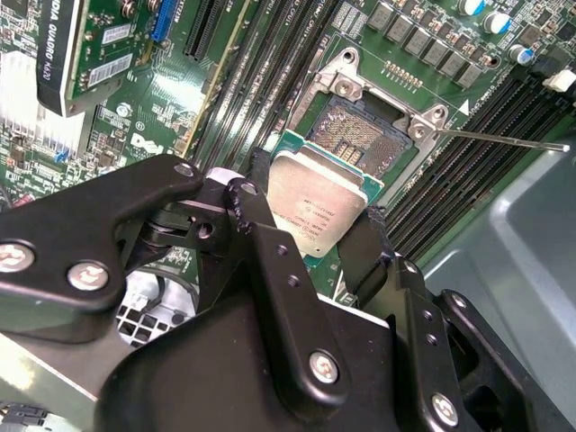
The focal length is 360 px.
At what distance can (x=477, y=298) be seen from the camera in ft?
0.63

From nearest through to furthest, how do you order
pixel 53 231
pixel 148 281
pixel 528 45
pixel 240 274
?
pixel 53 231, pixel 240 274, pixel 528 45, pixel 148 281

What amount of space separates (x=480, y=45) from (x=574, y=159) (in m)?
0.08

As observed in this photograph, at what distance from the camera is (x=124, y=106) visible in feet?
0.64

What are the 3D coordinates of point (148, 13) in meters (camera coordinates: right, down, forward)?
(-0.058, -0.084, 0.148)

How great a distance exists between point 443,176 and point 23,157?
253 mm

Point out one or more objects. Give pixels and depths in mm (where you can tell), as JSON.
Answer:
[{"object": "thin locking lever", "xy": [504, 140]}, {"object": "cpu", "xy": [317, 207], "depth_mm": 151}]

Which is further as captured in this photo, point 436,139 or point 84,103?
point 436,139

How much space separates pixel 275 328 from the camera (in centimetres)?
6.8

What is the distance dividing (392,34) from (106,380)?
0.17 meters

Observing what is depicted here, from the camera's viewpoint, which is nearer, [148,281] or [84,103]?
[84,103]

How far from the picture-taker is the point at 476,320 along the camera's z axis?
0.353 ft

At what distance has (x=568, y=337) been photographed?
5.63 inches

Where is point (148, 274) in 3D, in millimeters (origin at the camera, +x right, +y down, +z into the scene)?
(-111, 49, 285)

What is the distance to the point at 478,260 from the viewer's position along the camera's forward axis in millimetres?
205

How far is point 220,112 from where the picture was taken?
192 mm

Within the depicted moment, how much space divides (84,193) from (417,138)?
163 millimetres

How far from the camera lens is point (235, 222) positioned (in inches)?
4.06
